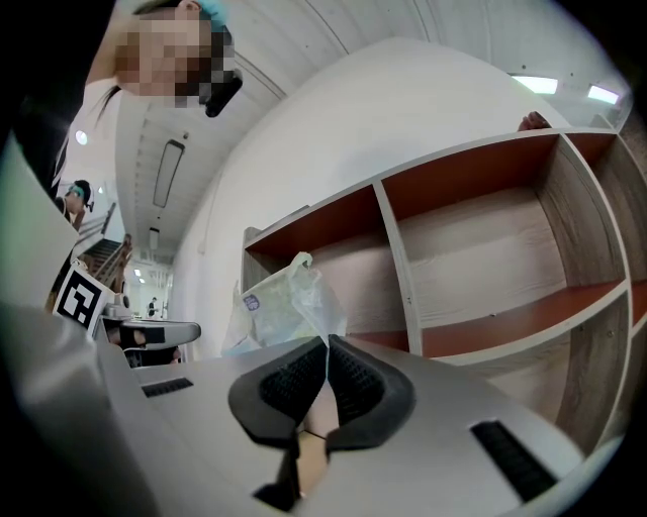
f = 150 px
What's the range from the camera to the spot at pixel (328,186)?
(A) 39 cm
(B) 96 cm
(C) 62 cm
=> (A) 39 cm
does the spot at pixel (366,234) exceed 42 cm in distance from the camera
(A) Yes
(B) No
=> (B) No
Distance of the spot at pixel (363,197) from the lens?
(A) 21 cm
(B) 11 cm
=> (A) 21 cm
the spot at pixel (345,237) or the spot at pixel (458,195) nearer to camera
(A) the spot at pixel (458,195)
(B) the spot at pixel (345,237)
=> (A) the spot at pixel (458,195)
